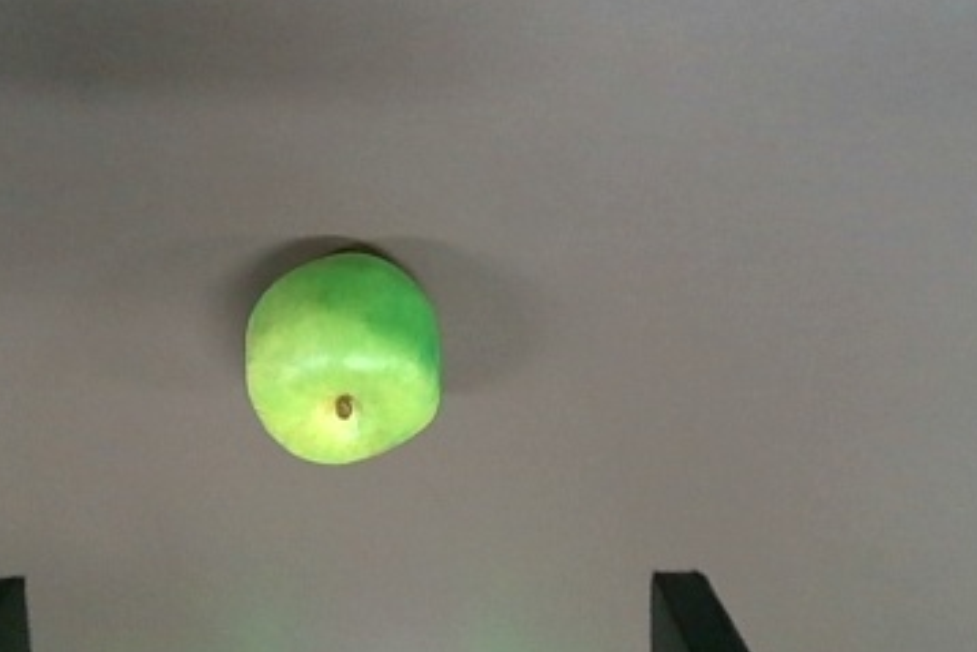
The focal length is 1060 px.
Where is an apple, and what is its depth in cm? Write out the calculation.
Pixel: (339, 334)
Edges: (342, 252), (342, 462)
Size in pixels = 462 - 252 = 210 px
True size: about 8.3 cm
Depth = focal length * true size / size in pixels = 1060 * 8.3 / 210 = 41.9 cm
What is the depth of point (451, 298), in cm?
45.6
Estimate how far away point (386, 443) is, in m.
0.42
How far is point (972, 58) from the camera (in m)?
0.39
